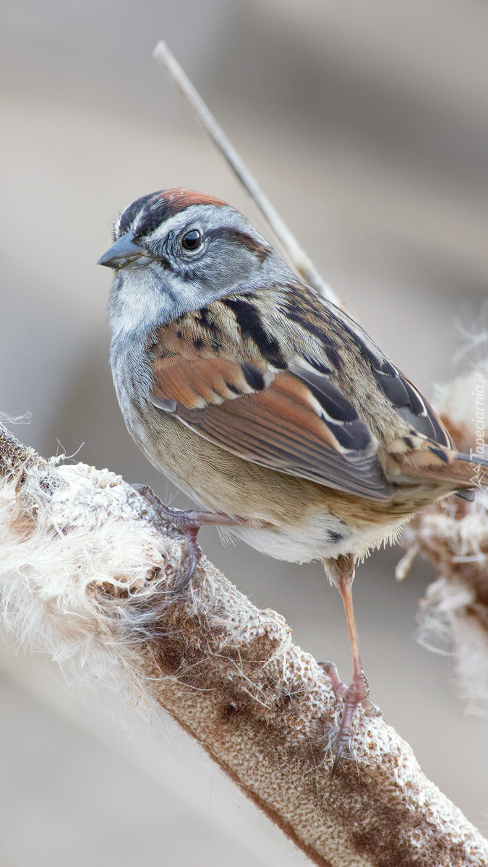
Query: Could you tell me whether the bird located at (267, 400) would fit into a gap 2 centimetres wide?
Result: Nope.
